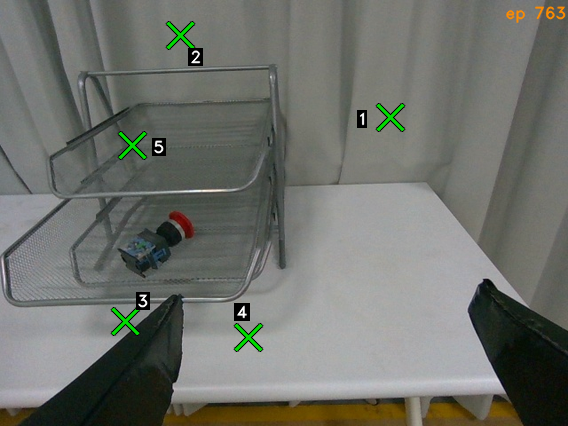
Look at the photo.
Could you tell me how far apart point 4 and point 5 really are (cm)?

About 44.1 cm.

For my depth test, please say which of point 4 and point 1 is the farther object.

Point 1, by depth.

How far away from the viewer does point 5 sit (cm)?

I'd say 66.4 cm.

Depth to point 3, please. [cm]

Roughly 45.2 cm.

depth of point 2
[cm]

It's 59.0 cm away.

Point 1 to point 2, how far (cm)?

Roughly 40.8 cm.

